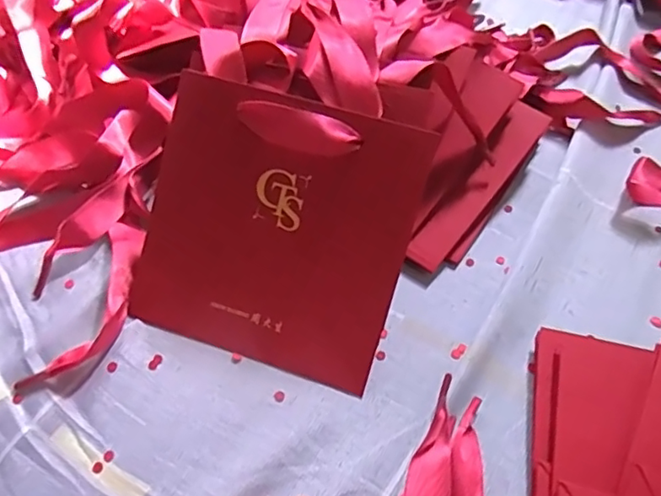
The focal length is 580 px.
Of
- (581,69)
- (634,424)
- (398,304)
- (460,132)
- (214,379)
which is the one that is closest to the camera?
(634,424)

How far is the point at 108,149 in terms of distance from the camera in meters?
0.361

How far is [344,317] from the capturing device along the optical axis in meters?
0.304

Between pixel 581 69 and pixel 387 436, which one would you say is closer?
pixel 387 436

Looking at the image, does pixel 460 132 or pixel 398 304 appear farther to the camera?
pixel 460 132

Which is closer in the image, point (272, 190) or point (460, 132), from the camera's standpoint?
point (272, 190)

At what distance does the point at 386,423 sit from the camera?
296 mm

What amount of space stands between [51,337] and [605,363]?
0.289 m

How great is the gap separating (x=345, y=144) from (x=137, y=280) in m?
0.139

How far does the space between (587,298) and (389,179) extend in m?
0.148

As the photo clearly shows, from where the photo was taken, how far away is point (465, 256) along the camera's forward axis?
361 millimetres

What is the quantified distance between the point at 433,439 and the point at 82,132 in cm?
29.6

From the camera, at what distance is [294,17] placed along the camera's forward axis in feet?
1.117

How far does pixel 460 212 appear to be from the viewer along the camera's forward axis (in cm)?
36.2

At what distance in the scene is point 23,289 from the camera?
32.9cm

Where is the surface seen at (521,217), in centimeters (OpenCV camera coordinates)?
(12.5, -2.0, 38.4)

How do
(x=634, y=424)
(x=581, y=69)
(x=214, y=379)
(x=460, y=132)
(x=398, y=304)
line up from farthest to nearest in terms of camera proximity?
(x=581, y=69) > (x=460, y=132) > (x=398, y=304) > (x=214, y=379) > (x=634, y=424)

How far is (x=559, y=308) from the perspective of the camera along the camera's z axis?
340mm

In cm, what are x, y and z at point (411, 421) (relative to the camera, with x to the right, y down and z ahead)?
(4.1, 8.8, 29.7)

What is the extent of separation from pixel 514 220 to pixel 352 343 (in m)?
0.149

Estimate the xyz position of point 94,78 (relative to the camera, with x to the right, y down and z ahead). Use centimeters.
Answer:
(-16.1, -11.6, 39.0)

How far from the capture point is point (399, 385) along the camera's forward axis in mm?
309

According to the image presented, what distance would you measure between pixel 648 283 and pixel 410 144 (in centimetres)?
18.3
